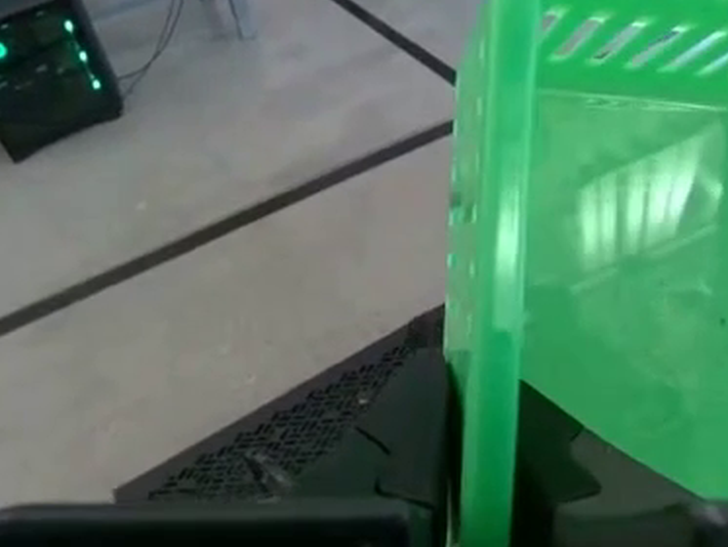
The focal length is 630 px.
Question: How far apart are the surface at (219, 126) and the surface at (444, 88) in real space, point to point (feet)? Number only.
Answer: 2.9

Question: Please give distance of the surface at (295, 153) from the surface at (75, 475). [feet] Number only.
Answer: 4.1

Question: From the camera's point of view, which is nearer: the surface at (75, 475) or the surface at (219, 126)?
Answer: surface at (75, 475)

